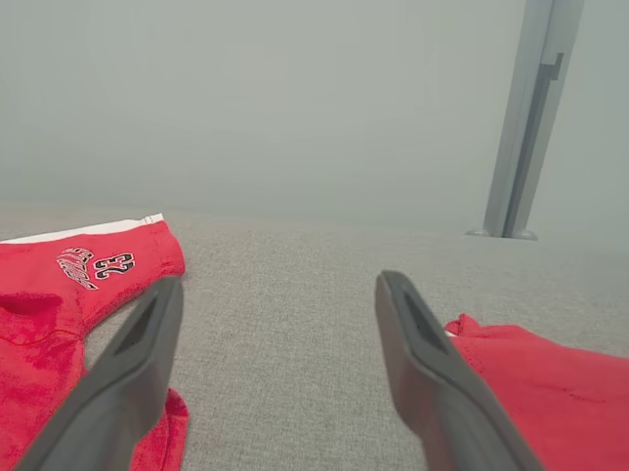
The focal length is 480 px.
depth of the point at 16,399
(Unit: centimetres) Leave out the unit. 25.1
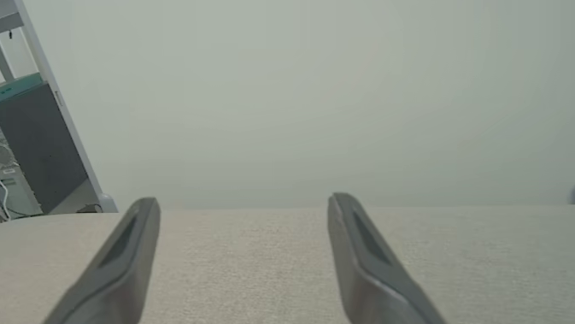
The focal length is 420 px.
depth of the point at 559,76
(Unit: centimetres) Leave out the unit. 60.5
